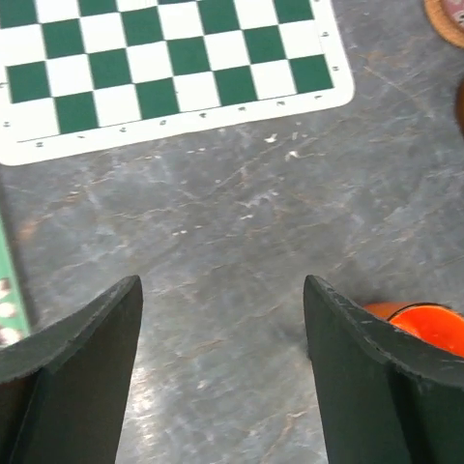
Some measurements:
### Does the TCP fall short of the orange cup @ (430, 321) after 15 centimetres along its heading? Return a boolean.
false

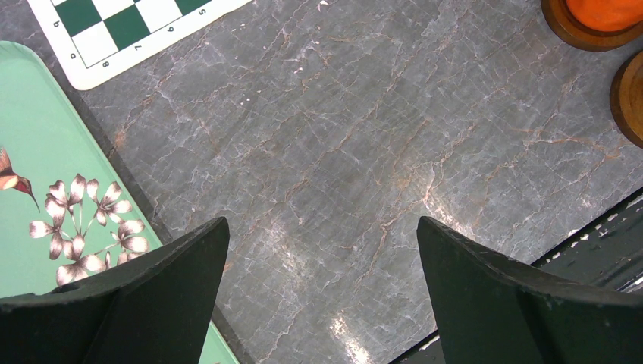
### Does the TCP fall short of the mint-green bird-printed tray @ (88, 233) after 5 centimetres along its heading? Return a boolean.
true

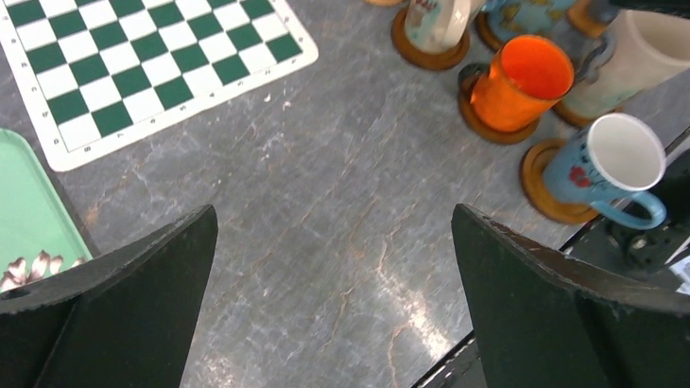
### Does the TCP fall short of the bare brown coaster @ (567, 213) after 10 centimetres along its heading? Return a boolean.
true

